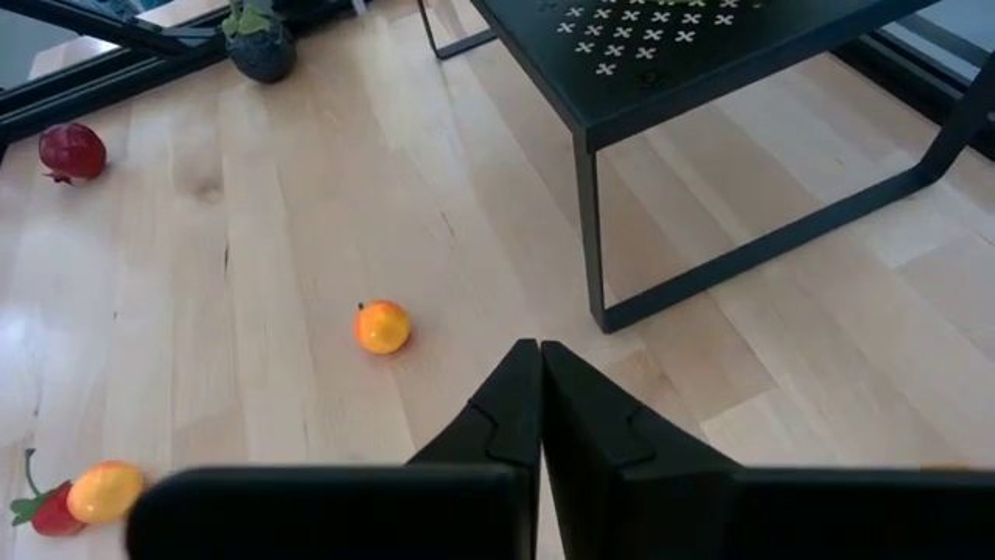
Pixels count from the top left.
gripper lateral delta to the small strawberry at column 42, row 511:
left 10.2 in
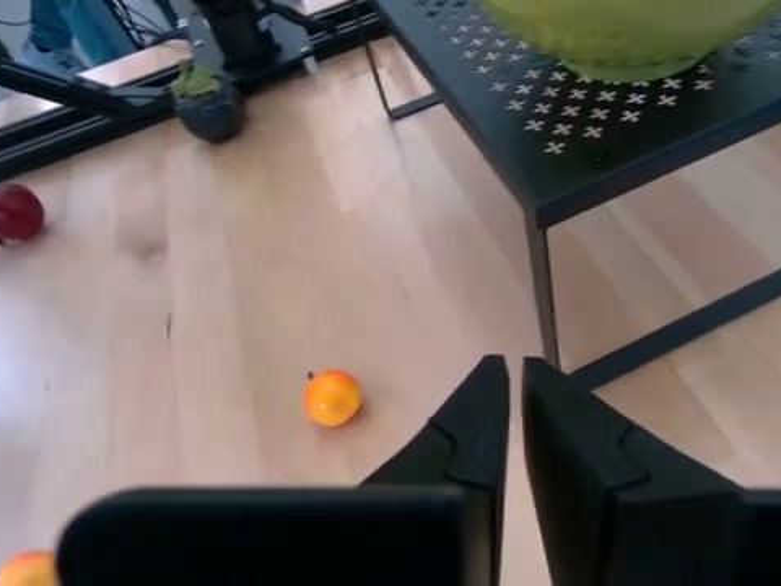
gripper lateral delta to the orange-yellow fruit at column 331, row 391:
left 3.4 in
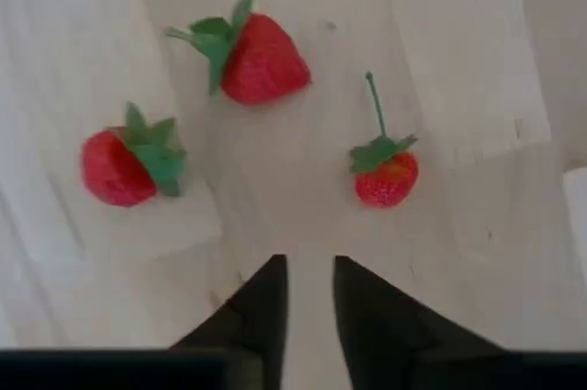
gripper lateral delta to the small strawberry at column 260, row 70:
left 0.7 in
